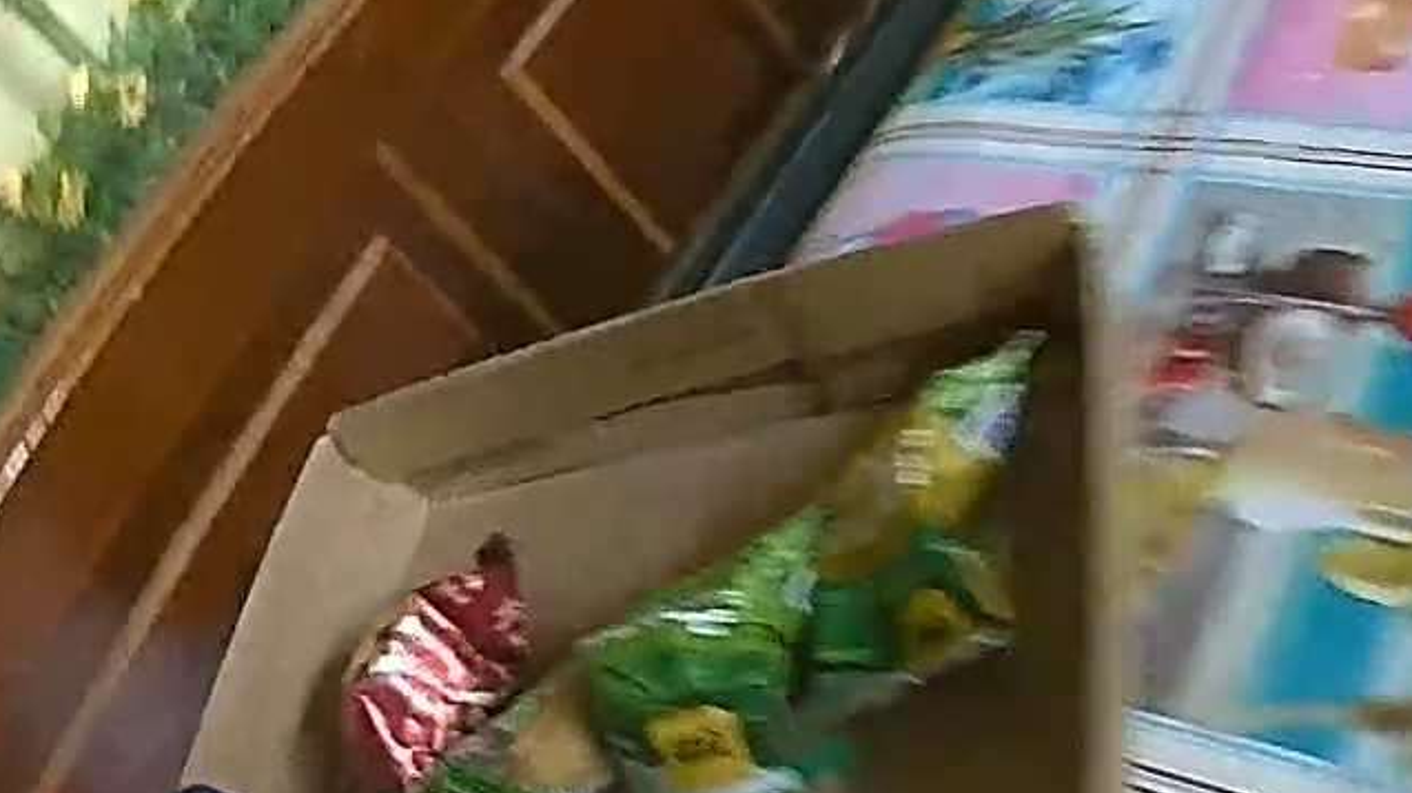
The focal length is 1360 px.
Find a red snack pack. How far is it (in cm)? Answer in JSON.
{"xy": [451, 658], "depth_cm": 27.7}
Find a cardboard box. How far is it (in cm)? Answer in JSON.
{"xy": [637, 448], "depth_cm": 31.9}
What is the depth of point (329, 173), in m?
0.980
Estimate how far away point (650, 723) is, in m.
0.231
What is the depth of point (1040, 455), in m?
0.227
